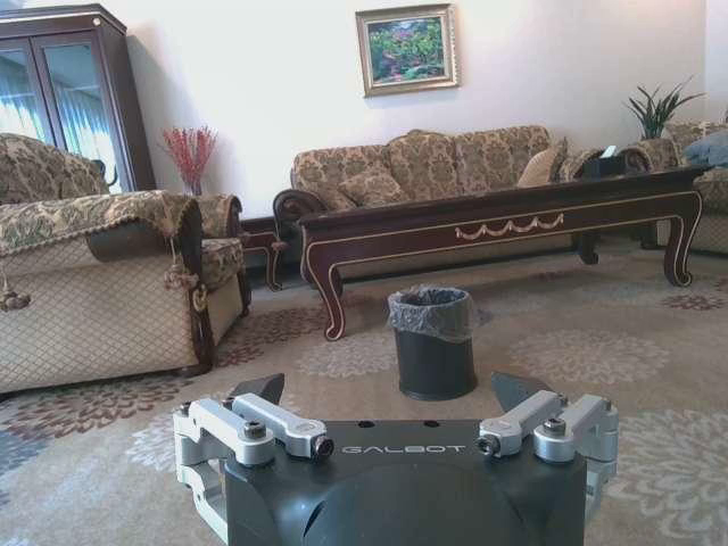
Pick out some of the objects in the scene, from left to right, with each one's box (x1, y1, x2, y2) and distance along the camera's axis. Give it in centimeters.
floral sofa: [0, 133, 249, 394]; 150.1 cm
patterned cushion: [0, 133, 108, 205]; 171.5 cm
wooden glass cabinet: [0, 5, 156, 192]; 312.4 cm
patterned cushion: [0, 190, 193, 256]; 133.5 cm
patterned cushion: [201, 238, 243, 291]; 183.5 cm
wooden side table: [241, 217, 288, 291]; 295.5 cm
floral sofa: [273, 126, 601, 278]; 348.9 cm
patterned cushion: [291, 146, 389, 210]; 341.8 cm
dark wooden coffee table: [299, 167, 709, 340]; 176.4 cm
patterned cushion: [339, 167, 410, 207]; 324.5 cm
framed painting: [356, 3, 458, 97]; 360.9 cm
patterned cushion: [387, 130, 463, 201]; 348.8 cm
black trash can: [389, 287, 477, 400]; 115.3 cm
patterned cushion: [454, 126, 549, 195]; 347.4 cm
patterned cushion: [516, 139, 566, 188]; 314.7 cm
patterned cushion: [557, 149, 604, 182]; 298.5 cm
black tissue box: [582, 156, 626, 179]; 197.7 cm
floral sofa: [622, 122, 728, 254]; 231.8 cm
green potted plant: [626, 77, 704, 140]; 367.0 cm
patterned cushion: [665, 122, 728, 165]; 258.2 cm

